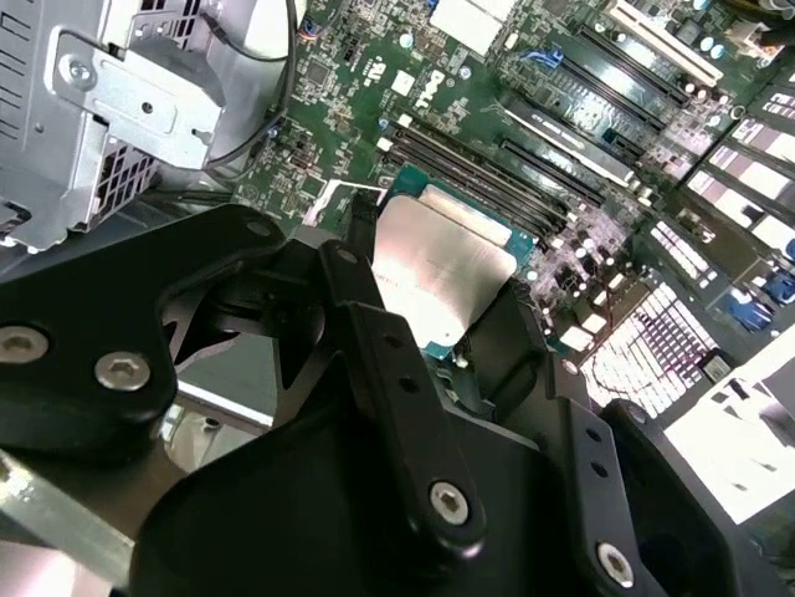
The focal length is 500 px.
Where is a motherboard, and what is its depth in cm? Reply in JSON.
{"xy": [454, 90], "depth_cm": 33.1}
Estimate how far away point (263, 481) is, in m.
0.06
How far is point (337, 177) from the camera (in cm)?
36.6
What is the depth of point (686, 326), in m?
0.32
